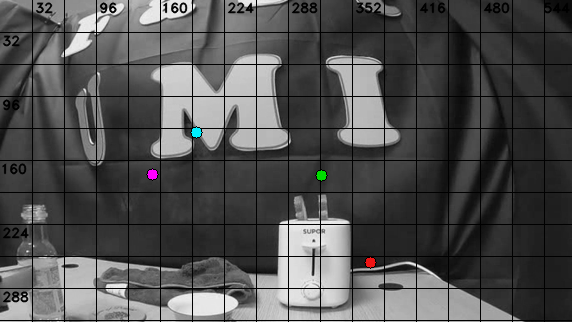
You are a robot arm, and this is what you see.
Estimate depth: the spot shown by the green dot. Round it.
The depth is 66 centimetres.
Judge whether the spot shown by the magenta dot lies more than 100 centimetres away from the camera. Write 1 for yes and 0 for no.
0
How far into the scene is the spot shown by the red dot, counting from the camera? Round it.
Maybe 62 centimetres.
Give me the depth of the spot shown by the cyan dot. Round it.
I'd say 68 centimetres.
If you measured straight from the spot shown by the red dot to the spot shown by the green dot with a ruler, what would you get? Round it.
They're about 29 centimetres apart.
